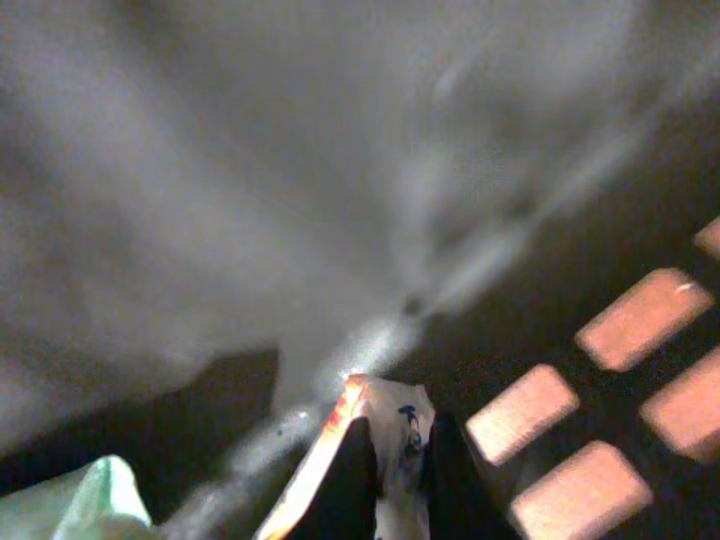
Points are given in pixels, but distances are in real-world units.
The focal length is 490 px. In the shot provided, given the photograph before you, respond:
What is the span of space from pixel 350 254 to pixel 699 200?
0.082m

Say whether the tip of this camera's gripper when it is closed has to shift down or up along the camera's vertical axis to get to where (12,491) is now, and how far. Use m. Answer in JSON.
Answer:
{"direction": "down", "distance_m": 0.019}

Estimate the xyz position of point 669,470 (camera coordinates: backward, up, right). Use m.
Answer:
(-0.090, -0.040, 0.062)

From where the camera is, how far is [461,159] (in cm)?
10.0

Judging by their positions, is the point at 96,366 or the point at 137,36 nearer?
the point at 137,36

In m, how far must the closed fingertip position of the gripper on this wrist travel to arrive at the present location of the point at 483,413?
0.036

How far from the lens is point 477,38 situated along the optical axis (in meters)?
0.087

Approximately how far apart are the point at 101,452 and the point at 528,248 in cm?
11.5

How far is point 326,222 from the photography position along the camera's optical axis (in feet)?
0.336

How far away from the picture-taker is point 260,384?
0.405 ft

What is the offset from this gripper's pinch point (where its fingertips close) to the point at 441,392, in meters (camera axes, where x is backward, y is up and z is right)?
(-0.035, 0.001, 0.014)

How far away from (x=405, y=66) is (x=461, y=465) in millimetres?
68

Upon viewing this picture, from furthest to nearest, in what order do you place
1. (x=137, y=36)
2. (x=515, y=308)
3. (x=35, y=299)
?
(x=515, y=308), (x=35, y=299), (x=137, y=36)

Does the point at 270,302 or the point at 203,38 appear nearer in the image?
the point at 203,38

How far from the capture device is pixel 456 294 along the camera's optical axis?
119 mm

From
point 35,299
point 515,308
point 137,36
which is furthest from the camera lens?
point 515,308

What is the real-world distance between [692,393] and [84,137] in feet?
0.405

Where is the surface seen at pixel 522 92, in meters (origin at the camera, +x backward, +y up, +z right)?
(-0.094, 0.035, 0.032)

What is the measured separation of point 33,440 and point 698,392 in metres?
0.146

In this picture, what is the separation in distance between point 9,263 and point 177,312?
0.030 m

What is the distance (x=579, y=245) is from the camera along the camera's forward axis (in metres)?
0.114

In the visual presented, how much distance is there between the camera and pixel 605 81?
9.7cm

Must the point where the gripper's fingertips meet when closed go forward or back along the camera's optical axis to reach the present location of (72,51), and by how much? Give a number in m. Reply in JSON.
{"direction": "back", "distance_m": 0.017}

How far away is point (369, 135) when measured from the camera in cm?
9.4

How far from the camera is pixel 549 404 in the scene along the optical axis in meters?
0.112

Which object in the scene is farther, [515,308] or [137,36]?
[515,308]

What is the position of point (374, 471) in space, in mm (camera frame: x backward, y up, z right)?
(-73, -30, 2)
